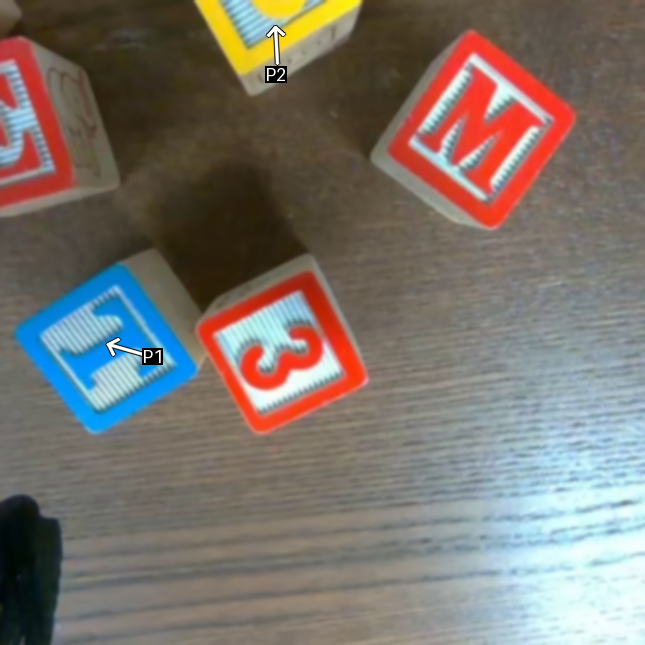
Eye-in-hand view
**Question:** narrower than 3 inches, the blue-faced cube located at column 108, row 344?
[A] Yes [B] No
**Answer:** [A] Yes

